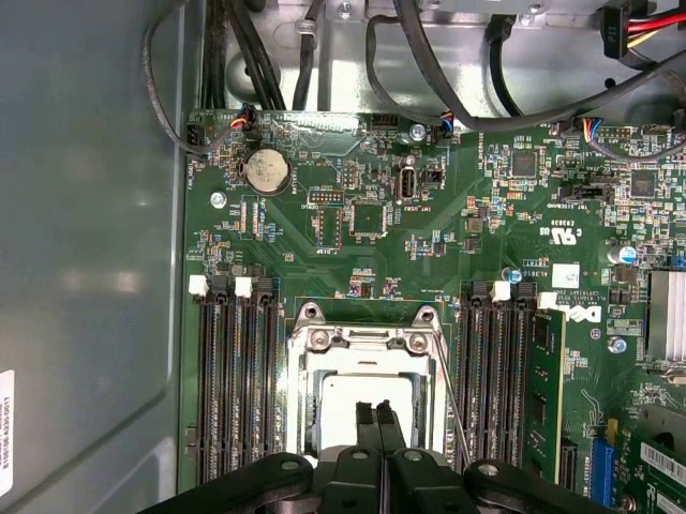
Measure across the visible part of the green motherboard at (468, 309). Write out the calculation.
True span ≈ 22.9 cm
Opposite edges: (184, 298), (647, 317)
Span in the image = √((647 − 184)² + (317 − 298)²) = 463 px
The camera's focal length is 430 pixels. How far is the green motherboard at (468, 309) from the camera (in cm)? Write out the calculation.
Distance = focal length × true span / span in the image = 430 × 22.9 / 463 = 21.3 cm
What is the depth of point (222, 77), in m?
0.223
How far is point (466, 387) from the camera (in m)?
0.206
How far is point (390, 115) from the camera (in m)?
0.202
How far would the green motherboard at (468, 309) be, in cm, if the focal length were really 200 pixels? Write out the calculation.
Distance = focal length × true span / span in the image = 200 × 22.9 / 463 = 9.9 cm
